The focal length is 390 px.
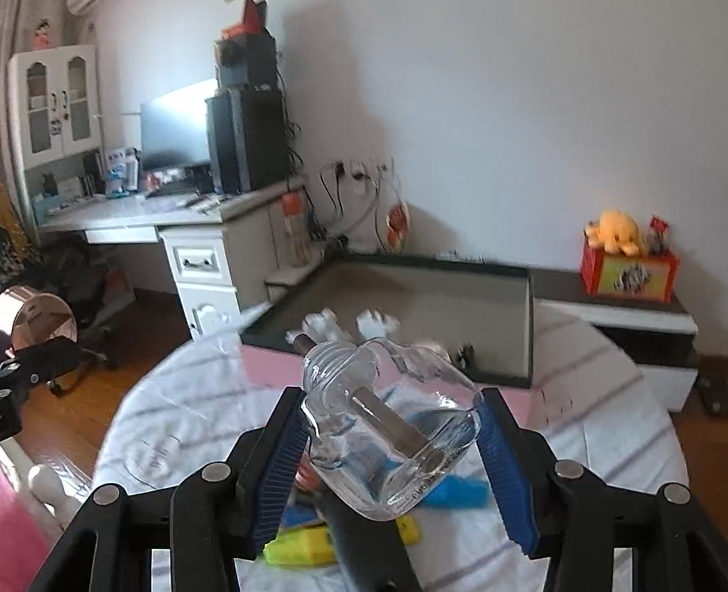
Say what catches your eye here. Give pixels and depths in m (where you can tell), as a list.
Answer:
- clear glass bottle [391,429]
- blue tube [460,492]: 0.238 m
- orange plush [615,233]: 1.033 m

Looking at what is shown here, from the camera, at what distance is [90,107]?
1.733 m

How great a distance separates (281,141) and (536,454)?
149.0 centimetres

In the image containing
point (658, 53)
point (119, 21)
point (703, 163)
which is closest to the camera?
point (658, 53)

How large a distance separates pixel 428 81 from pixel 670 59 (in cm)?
91.1

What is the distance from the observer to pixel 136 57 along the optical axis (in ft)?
5.112

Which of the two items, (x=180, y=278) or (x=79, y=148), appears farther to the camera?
(x=79, y=148)

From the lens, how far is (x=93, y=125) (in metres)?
1.788

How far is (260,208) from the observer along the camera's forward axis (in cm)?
127.0

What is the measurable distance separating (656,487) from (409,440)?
0.861ft

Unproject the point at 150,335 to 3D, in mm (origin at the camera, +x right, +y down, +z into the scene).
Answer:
(-1170, 213, 1896)

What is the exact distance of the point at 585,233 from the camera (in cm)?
115.6

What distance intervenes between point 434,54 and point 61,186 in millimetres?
2168

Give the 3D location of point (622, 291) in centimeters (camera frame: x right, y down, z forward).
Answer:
(84.9, -1.6, 108.2)

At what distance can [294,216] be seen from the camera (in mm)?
1303

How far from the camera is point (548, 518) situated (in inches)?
2.35

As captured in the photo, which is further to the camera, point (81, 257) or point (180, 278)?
point (81, 257)

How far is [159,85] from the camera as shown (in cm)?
158.7
